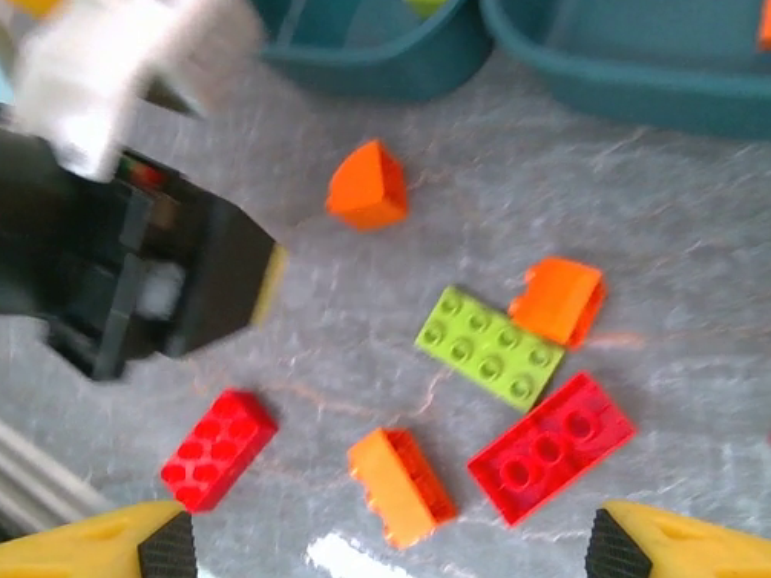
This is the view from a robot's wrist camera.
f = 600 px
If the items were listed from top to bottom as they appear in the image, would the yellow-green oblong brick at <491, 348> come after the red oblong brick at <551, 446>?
no
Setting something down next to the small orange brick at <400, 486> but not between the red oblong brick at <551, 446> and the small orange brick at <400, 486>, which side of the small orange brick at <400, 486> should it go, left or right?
left
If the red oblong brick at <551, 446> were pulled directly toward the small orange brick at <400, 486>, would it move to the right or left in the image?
left
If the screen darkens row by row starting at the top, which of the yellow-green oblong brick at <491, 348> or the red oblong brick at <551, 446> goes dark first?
the yellow-green oblong brick
